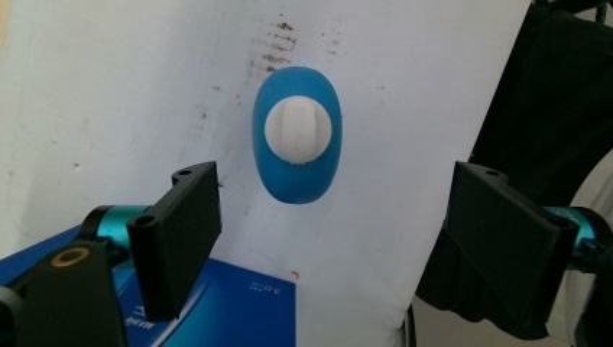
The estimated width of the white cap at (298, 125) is 0.032 m.
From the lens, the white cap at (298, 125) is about 0.145 m away.
